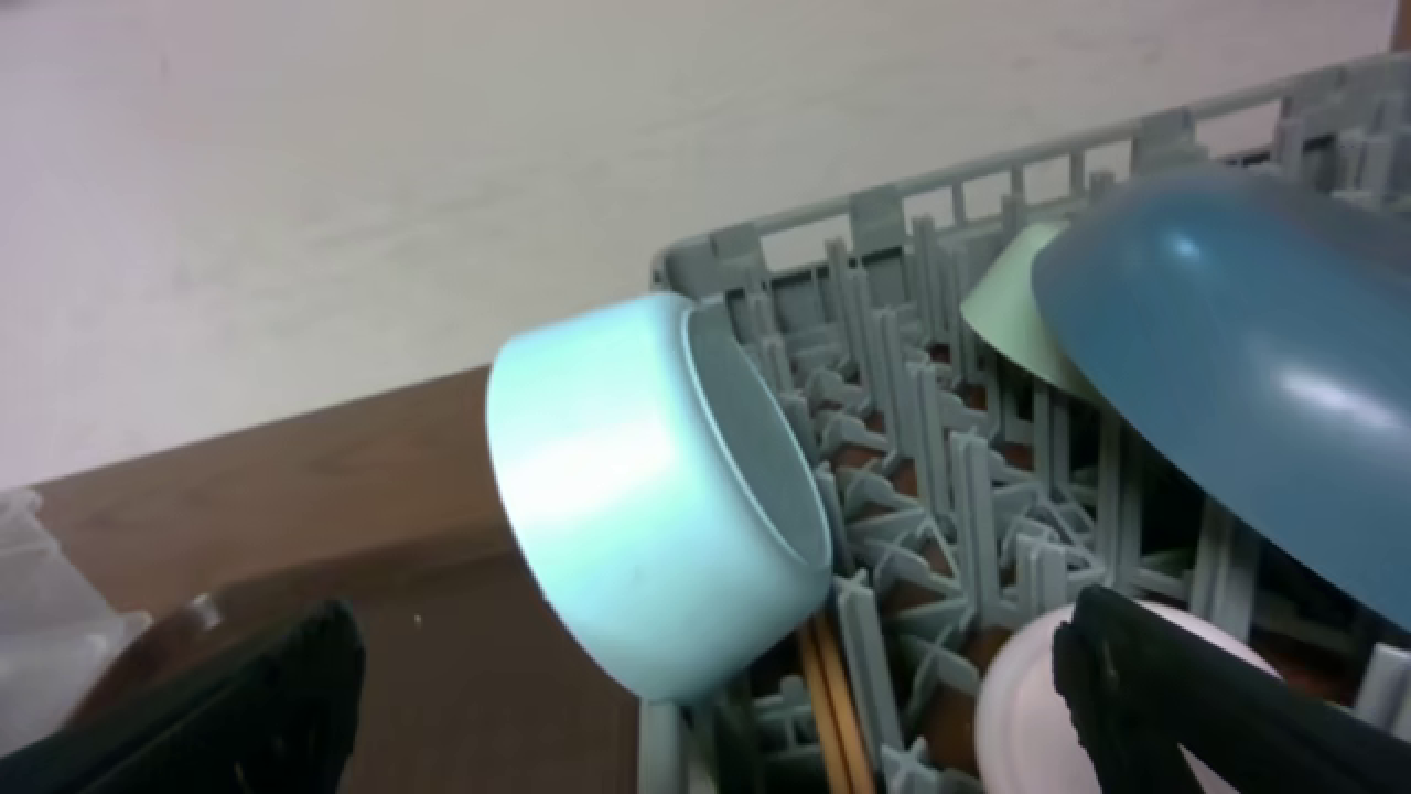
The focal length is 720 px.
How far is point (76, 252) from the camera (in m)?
0.57
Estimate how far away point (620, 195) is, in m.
0.57
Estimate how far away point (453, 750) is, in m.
0.29
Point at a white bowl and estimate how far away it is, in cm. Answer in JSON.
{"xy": [642, 508], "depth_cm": 16.0}
